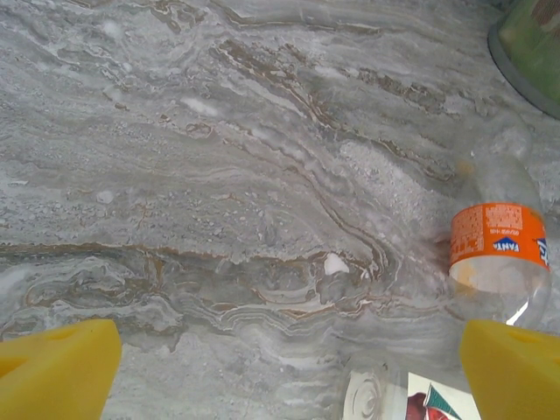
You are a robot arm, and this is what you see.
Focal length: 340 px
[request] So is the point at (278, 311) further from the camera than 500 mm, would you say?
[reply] no
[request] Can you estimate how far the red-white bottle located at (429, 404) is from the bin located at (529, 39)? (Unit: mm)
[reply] around 500 mm
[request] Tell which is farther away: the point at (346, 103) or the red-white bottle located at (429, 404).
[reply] the point at (346, 103)
